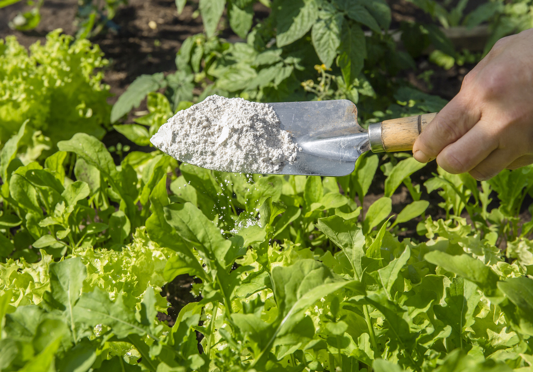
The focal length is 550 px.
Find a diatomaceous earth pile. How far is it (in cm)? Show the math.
Pixel: (228, 136)
Endpoints: (158, 130), (295, 143)
Apparent span = √((295 - 158)² + (143 - 130)²) = 138 px
Real span ≈ 11.8 cm
Distance = focal length · real span / apparent span = 550 · 11.8 / 138 = 47.0 cm
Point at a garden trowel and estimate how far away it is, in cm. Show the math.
Pixel: (338, 135)
Endpoints: (189, 161), (434, 116)
Apparent span = √((434 - 189)² + (161 - 116)²) = 249 px
Real span ≈ 21.6 cm
Distance = focal length · real span / apparent span = 550 · 21.6 / 249 = 47.7 cm
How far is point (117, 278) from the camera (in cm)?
47.3
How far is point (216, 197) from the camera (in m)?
0.549
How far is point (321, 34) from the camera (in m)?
0.619
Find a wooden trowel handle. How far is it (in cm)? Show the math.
Pixel: (398, 133)
Endpoints: (370, 143), (436, 114)
Apparent span = √((436 - 370)² + (143 - 114)²) = 72 px
Real span ≈ 5.8 cm
Distance = focal length · real span / apparent span = 550 · 5.8 / 72 = 44.3 cm
